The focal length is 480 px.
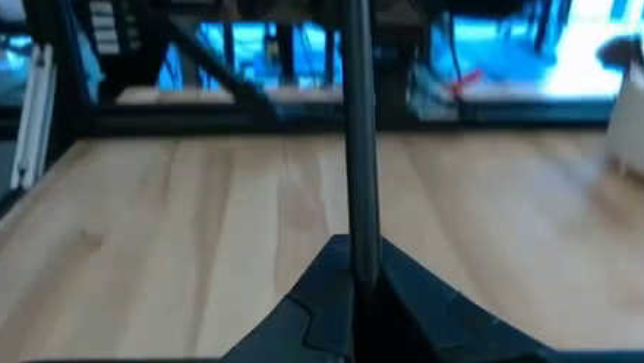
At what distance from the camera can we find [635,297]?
32.1 centimetres

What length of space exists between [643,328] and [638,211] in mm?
159

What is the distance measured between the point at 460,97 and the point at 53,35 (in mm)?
471

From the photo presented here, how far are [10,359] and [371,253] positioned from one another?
0.273 m

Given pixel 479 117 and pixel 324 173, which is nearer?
pixel 324 173

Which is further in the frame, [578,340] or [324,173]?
[324,173]

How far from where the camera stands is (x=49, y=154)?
0.492 metres

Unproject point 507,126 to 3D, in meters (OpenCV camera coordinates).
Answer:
(0.223, -0.066, 0.572)

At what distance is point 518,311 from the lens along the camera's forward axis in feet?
1.017

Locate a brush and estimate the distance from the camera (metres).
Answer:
(353, 94), 0.092 metres

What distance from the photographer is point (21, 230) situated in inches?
15.00

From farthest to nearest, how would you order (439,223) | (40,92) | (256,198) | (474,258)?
(40,92), (256,198), (439,223), (474,258)

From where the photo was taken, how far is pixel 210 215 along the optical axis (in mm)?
405

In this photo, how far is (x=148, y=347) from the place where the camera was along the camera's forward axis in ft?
0.916

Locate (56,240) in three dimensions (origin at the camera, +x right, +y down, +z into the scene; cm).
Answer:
(-20.8, 4.6, 37.0)

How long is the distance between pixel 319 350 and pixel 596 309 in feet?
1.035

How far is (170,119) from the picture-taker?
555 millimetres

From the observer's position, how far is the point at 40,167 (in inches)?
18.25
